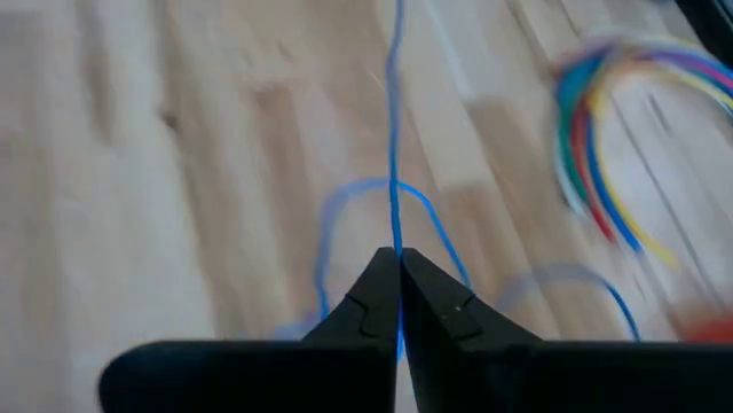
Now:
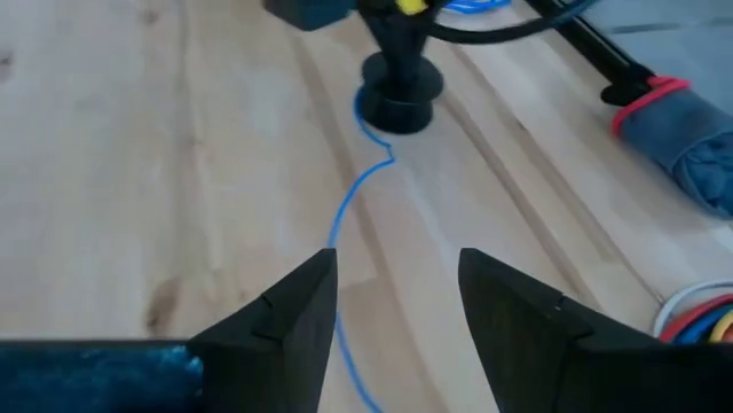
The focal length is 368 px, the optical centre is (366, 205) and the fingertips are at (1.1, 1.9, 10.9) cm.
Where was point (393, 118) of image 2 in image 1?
out of view
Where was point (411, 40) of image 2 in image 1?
out of view
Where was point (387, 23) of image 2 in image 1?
out of view
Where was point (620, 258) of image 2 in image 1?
[559, 5]
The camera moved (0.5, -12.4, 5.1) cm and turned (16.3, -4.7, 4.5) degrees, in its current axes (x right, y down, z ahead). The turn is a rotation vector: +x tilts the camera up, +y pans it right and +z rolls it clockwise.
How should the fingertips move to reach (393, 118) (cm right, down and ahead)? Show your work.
Match in image 1: out of view, so can't triangulate
Depth by eye ≈ 28.7 cm
Right of the camera = (x − centre x) × depth ÷ focal length = (393 − 366) × 28.7 ÷ 368 = 2.1 cm
Down from the camera = (y − centre y) × depth ÷ focal length = (118 − 205) × 28.7 ÷ 368 = -6.8 cm
Offset = (right, down, depth) − fingertips = (2.1, -6.8, 28.7) − (1.1, 1.9, 10.9) = (1.0, -8.7, 17.8) cm
Is that point where the fingertips would close? no
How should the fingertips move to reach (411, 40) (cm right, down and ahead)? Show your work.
Match in image 1: out of view, so can't triangulate
Depth by eye ≈ 25.1 cm
Right of the camera = (x − centre x) × depth ÷ focal length = (411 − 366) × 25.1 ÷ 368 = 3.1 cm
Down from the camera = (y − centre y) × depth ÷ focal length = (40 − 205) × 25.1 ÷ 368 = -11.3 cm
Offset = (right, down, depth) − fingertips = (3.1, -11.3, 25.1) − (1.1, 1.9, 10.9) = (2.0, -13.2, 14.2) cm
Is that point where the fingertips would close? no
